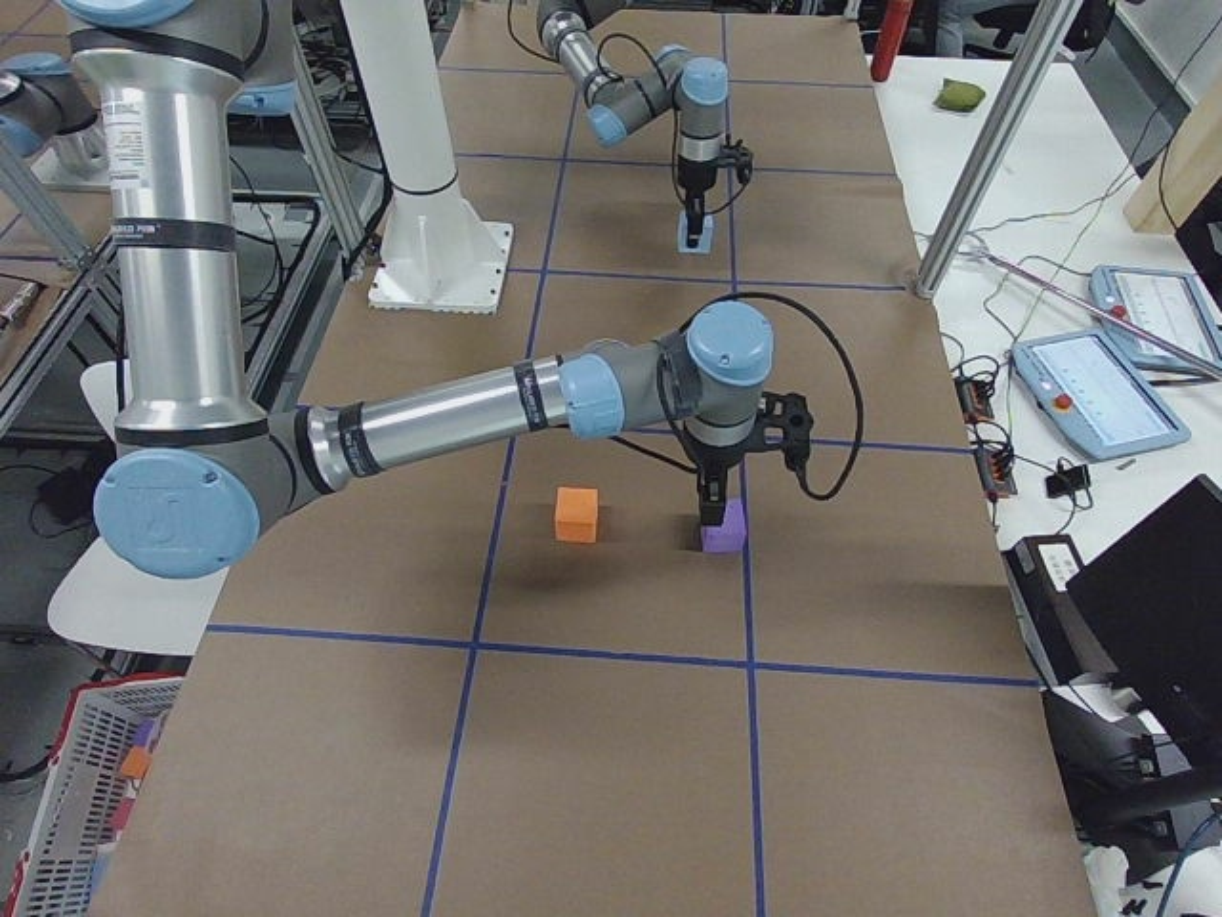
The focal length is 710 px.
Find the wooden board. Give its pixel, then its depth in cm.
(1184, 172), 159.7 cm
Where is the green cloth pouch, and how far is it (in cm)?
(955, 94), 201.8 cm
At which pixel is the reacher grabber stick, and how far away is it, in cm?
(974, 245), 168.0 cm
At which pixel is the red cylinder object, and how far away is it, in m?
(894, 27), 1.993 m
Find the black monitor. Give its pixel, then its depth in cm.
(1152, 600), 86.9 cm
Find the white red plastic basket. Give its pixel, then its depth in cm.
(109, 732), 166.2 cm
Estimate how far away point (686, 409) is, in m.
0.644
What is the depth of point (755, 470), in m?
1.191
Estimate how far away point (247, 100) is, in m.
0.649
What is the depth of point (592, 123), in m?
1.264
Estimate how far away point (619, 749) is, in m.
0.936
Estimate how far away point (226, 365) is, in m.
0.593
